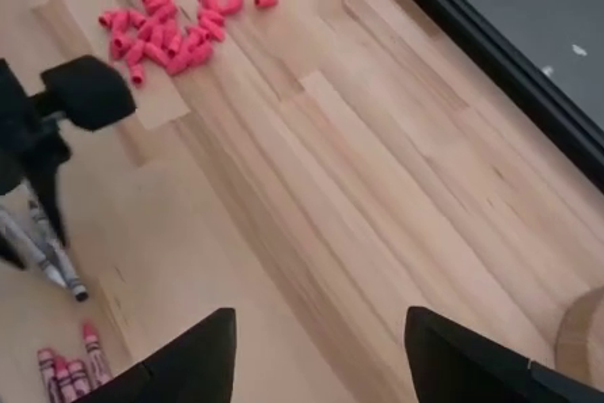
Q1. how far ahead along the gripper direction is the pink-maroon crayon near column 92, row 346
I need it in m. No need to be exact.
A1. 0.16m

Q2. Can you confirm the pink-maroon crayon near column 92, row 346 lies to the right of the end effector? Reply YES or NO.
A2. NO

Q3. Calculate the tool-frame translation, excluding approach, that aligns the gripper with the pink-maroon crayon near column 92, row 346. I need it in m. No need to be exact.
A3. left: 0.14m and down: 0.11m

